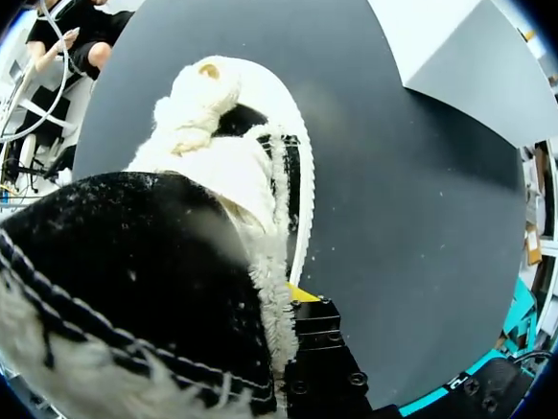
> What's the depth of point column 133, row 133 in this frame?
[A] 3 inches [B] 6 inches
B
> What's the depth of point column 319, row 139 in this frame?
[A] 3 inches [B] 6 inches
B
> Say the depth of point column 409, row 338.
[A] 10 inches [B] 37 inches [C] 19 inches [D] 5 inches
D
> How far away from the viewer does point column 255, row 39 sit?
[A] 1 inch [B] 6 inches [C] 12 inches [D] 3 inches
B
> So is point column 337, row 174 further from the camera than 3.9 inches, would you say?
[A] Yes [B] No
A
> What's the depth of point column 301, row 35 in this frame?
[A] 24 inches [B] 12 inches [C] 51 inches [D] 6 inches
D
